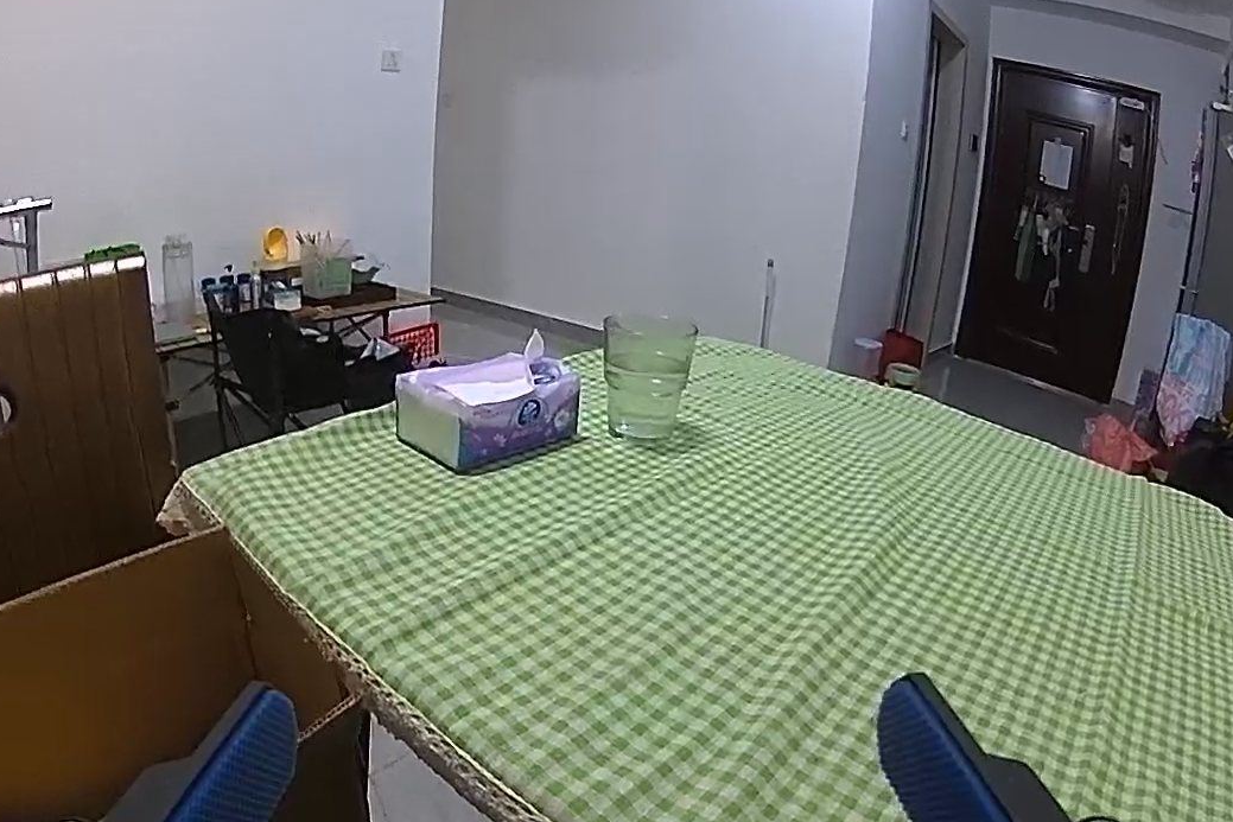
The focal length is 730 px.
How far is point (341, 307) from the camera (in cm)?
220.6
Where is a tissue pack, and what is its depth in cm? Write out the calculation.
Position in the image: (502, 408)
Edges: (398, 434), (579, 384)
Apparent size = √((579 - 398)² + (434 - 384)²) = 188 px
Physical size ≈ 16.1 cm
Distance = focal length × physical size / apparent size = 730 × 16.1 / 188 = 62.5 cm
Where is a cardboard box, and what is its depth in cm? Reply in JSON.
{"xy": [27, 713], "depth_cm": 37.2}
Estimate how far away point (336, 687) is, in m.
0.386
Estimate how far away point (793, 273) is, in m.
2.943
